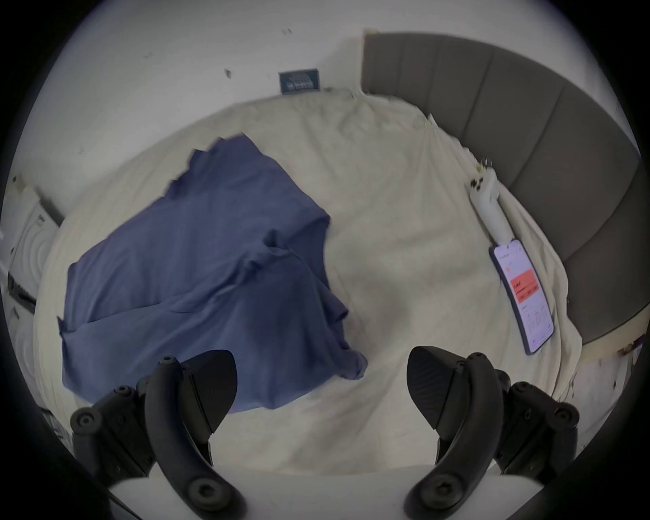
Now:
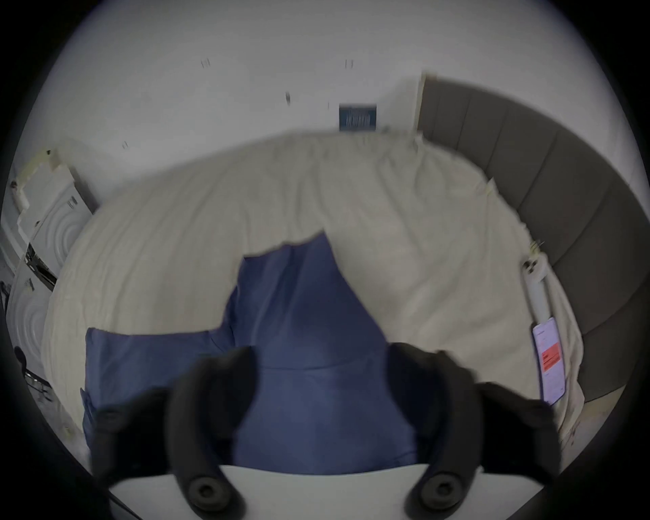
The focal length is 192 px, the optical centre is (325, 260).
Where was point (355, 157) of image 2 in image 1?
[286, 113]
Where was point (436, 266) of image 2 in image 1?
[352, 187]
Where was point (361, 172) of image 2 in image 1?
[287, 123]
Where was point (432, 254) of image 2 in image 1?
[349, 177]
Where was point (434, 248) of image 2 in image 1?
[352, 172]
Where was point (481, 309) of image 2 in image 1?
[413, 225]
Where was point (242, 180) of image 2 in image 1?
[180, 153]
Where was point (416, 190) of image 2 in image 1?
[341, 128]
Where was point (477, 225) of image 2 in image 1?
[409, 152]
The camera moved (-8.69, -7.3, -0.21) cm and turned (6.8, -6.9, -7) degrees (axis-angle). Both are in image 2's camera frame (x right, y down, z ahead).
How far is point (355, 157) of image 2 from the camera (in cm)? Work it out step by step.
In image 1: (286, 113)
Lens distortion: too large to triangulate
Depth ≈ 46.0 cm
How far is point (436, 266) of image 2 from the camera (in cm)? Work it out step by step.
In image 1: (352, 187)
Lens distortion: too large to triangulate
Depth ≈ 25.8 cm
